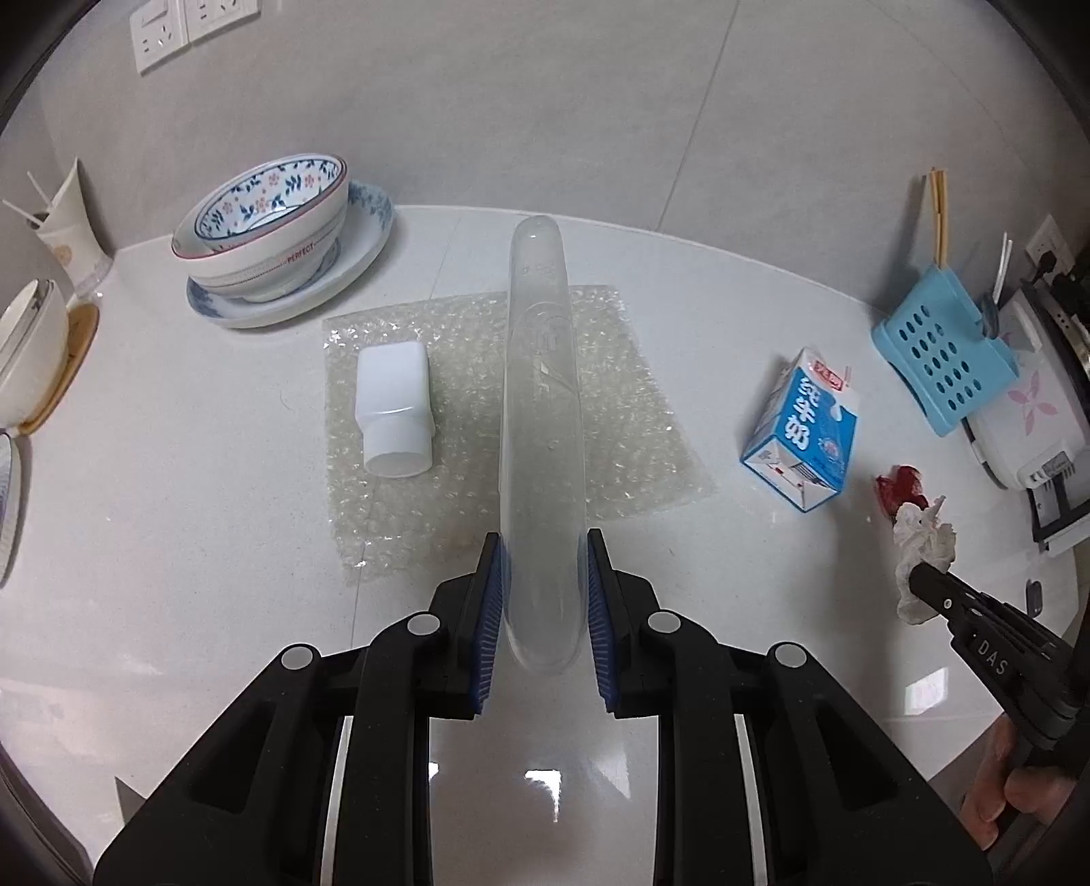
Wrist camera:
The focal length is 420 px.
> Guess how far the plate is from the lens.
I'd say 291 millimeters.
> What's the physical length of the small white bottle?
My estimate is 73 millimeters.
